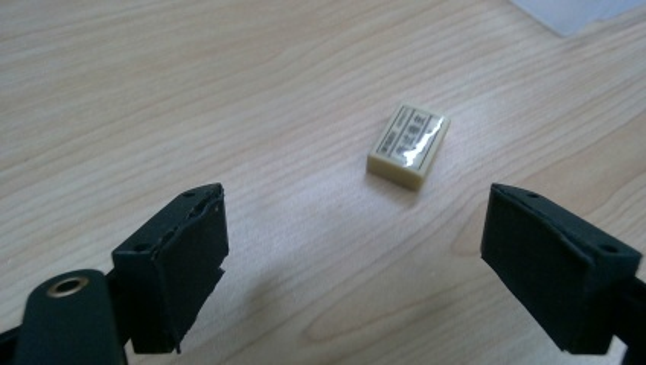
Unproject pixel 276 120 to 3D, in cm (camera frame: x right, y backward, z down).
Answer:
(-2.1, -15.3, -2.8)

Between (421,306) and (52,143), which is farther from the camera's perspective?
(52,143)

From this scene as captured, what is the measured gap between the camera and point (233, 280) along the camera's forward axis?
11.7 cm

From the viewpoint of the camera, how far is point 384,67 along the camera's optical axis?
6.61 inches

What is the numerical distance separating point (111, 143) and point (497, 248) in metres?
0.159

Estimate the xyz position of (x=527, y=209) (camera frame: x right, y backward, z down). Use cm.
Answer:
(4.8, -7.6, 0.6)

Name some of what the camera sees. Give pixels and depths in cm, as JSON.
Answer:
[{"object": "small cream eraser", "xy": [409, 143], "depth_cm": 12.8}]

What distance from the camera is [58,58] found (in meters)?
0.179

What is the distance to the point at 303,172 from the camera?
0.138 m

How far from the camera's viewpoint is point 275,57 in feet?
0.571

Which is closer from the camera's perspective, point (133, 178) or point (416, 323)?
point (416, 323)

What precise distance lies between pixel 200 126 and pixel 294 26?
0.083 meters

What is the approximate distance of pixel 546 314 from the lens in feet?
0.238

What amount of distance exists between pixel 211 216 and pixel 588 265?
8.1 cm

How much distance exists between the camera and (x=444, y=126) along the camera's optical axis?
0.131 m

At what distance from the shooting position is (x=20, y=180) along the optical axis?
0.140 metres

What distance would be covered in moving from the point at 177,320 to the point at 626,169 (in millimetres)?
172

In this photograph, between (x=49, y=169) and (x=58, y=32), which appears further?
(x=58, y=32)
